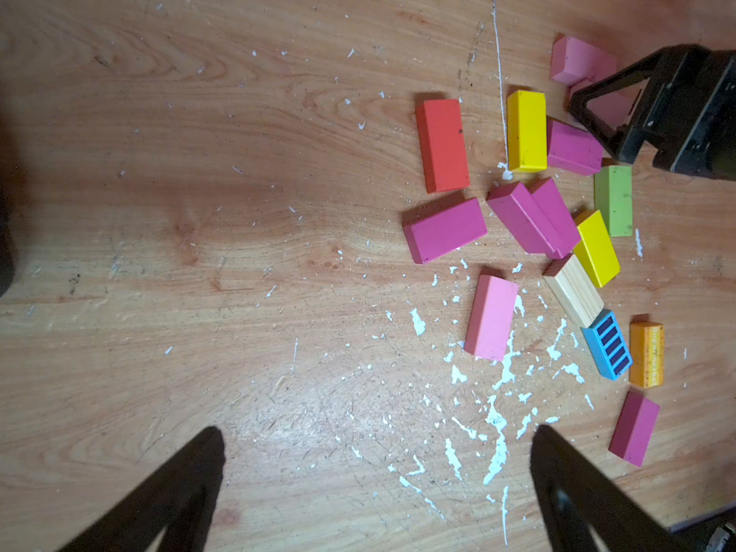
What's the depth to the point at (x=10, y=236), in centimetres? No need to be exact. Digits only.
17

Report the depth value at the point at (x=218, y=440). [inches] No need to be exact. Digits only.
4

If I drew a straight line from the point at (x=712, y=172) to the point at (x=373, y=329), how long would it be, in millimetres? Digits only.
252

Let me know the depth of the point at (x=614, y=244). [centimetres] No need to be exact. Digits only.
29

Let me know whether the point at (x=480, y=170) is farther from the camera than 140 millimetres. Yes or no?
Yes.

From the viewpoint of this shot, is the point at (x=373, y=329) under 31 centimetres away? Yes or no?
Yes.

